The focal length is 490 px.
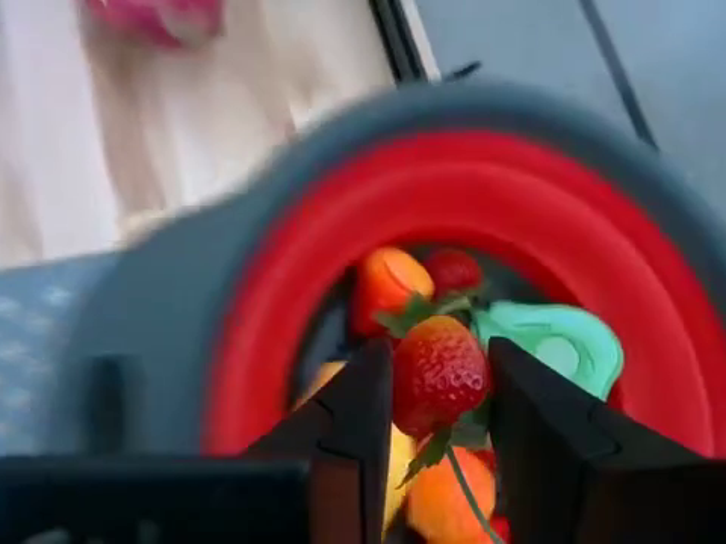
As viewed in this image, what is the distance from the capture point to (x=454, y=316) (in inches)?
7.47

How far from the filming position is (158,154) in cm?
34.6

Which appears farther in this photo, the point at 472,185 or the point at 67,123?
the point at 67,123

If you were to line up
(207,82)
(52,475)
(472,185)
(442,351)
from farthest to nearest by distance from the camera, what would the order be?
1. (207,82)
2. (472,185)
3. (442,351)
4. (52,475)

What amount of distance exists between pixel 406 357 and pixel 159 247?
0.205 feet

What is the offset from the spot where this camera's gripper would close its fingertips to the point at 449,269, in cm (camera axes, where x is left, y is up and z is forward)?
(-1.9, 2.0, 9.2)

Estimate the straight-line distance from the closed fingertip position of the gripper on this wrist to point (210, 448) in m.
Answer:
0.057

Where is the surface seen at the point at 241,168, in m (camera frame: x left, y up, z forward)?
(0.087, 0.075, 0.360)

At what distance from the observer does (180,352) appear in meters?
0.110

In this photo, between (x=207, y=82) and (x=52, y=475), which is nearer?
(x=52, y=475)

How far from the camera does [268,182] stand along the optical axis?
0.126 m

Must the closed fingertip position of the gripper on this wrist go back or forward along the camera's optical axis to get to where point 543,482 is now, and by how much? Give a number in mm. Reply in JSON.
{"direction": "back", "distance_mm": 39}

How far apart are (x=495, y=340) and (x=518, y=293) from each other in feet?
0.415

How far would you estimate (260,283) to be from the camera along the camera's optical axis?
0.137 m

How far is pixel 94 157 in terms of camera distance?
334mm

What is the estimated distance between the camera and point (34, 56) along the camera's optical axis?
13.45 inches

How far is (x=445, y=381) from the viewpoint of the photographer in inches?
3.59

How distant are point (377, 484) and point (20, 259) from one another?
313 mm

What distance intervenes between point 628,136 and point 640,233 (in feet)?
0.126

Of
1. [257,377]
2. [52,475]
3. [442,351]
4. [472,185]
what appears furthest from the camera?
[472,185]

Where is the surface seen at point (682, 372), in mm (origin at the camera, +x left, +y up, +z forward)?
(-126, -40, 184)

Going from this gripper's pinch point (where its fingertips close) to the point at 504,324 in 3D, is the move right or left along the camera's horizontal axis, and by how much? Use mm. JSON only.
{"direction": "right", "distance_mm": 42}

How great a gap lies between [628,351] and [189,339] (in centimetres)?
17.1

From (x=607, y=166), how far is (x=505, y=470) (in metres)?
0.130

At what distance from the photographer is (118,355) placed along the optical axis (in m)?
0.108

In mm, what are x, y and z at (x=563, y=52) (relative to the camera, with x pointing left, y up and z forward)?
(-709, 778, 1686)
